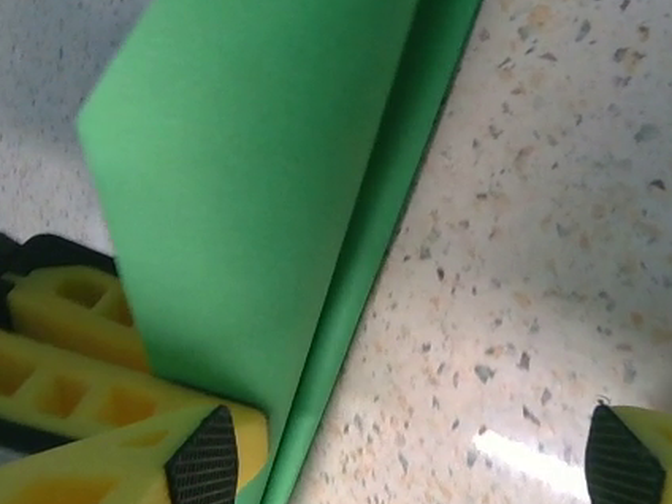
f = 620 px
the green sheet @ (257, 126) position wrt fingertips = 2.5 centimetres left / 3.9 centimetres up / 2.9 centimetres forward
